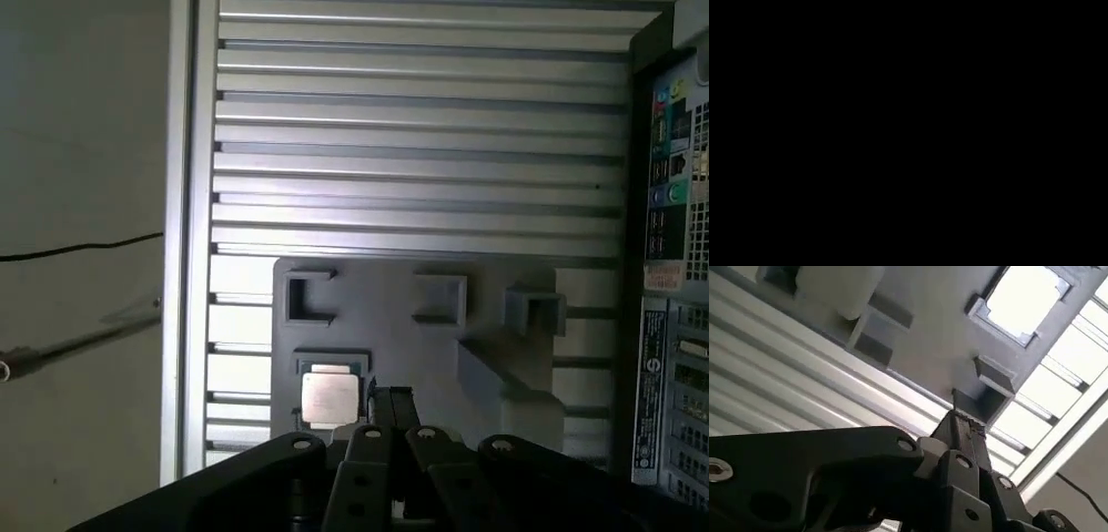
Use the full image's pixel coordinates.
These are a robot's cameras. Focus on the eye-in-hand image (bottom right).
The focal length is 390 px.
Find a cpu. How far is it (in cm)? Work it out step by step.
Position in the image: (1026, 292)
Opposite edges: (999, 281), (1047, 313)
Size in pixels = √((1047 - 999)² + (313 - 281)²) = 58 px
Actual size ≈ 4.3 cm
Depth = focal length × actual size / size in pixels = 390 × 4.3 / 58 = 28.9 cm
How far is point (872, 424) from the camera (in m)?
0.365
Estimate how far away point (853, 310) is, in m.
0.167
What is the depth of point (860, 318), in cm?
26.3
